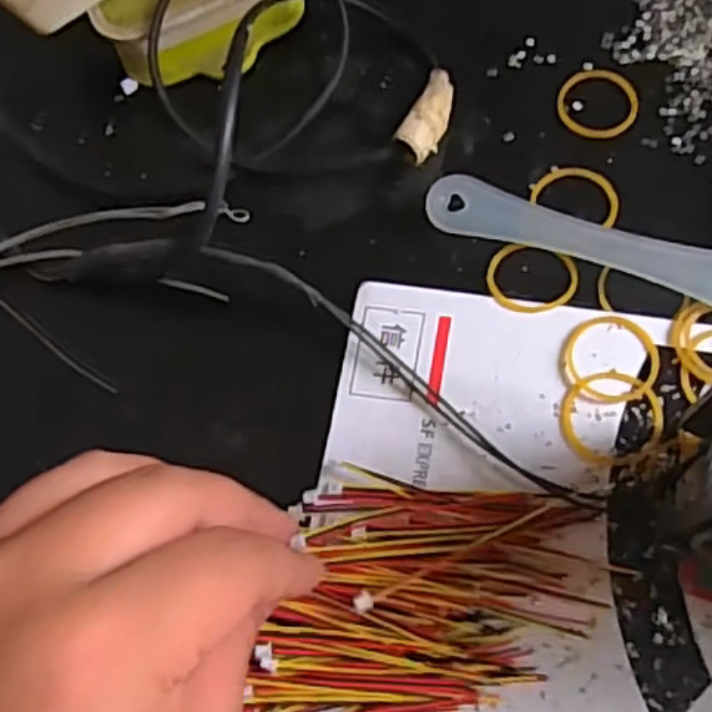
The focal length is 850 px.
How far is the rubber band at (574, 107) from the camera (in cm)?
32.0
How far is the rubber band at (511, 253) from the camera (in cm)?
29.0
